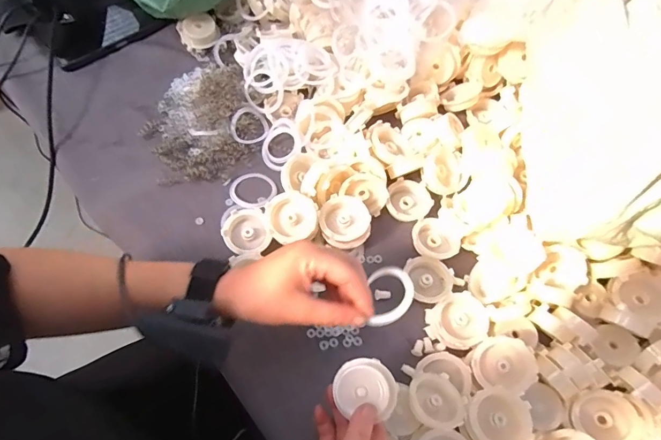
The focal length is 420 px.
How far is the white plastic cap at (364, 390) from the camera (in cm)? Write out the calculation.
Endpoints: (331, 390), (398, 390)
Actual size ≈ 5.8 cm
Size in the image = 398 - 331 = 67 px
Distance from the camera = focal length * actual size / size in the image = 420 * 5.8 / 67 = 36.4 cm
